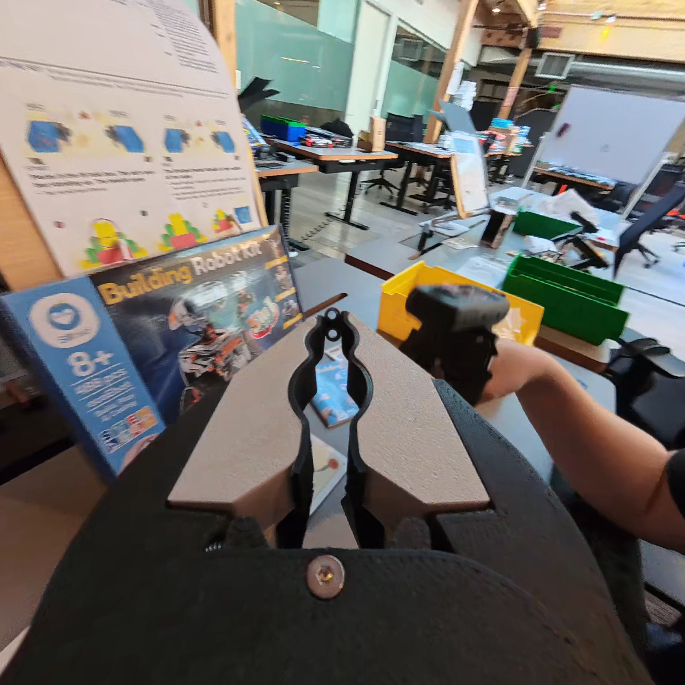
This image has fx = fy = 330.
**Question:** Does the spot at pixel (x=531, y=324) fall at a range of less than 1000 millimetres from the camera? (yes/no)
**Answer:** yes

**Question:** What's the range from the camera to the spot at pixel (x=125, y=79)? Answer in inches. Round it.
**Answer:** 14 inches

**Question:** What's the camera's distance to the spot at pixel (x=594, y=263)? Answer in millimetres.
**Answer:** 991 millimetres

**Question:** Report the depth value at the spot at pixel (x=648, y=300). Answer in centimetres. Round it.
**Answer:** 336 centimetres

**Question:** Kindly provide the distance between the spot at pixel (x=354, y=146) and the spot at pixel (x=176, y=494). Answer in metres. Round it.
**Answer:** 3.53 metres

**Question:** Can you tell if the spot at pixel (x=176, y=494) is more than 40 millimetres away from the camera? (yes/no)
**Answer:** yes

